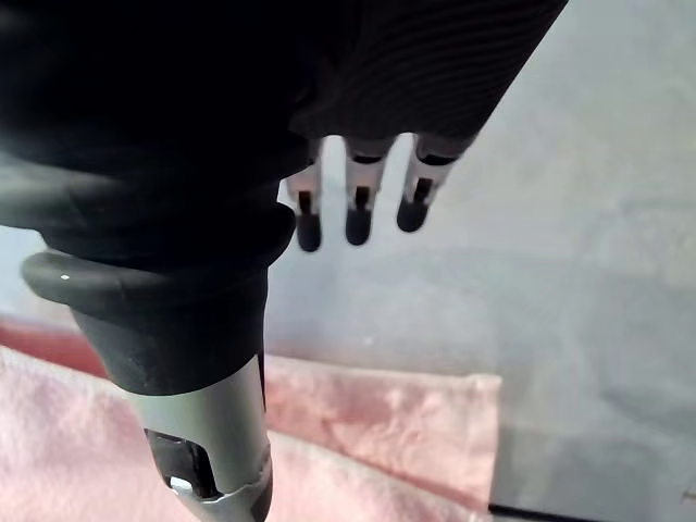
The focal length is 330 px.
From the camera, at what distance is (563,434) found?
269 mm

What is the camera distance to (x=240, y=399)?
0.251ft

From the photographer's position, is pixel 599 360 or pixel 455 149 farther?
pixel 599 360

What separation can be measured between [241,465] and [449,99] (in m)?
0.101

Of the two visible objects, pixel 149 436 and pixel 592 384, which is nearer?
pixel 149 436

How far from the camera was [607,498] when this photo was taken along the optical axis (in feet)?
0.933

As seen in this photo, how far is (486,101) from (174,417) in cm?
9.9

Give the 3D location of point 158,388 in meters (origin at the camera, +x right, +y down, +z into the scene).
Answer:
(-0.036, 0.023, 0.066)

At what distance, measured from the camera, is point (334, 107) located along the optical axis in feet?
0.226

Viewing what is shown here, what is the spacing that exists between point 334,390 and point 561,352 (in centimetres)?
17.8

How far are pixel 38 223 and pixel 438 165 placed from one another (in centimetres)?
10.4

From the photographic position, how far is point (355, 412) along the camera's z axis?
25.2 centimetres

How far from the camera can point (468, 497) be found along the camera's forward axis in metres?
0.256

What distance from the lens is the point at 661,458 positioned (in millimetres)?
278

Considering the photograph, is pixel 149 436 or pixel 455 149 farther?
pixel 455 149

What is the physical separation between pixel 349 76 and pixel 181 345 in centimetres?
5.9

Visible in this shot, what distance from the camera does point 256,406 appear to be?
8.3 cm

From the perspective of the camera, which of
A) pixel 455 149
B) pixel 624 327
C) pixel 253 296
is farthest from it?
pixel 624 327

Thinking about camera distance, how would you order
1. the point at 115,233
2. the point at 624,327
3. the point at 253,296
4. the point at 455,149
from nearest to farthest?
the point at 115,233 < the point at 253,296 < the point at 455,149 < the point at 624,327

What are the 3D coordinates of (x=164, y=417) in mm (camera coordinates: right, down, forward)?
(-37, 30, 70)

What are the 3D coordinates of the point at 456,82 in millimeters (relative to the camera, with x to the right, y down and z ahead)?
(24, -40, 68)

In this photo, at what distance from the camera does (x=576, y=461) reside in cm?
27.5
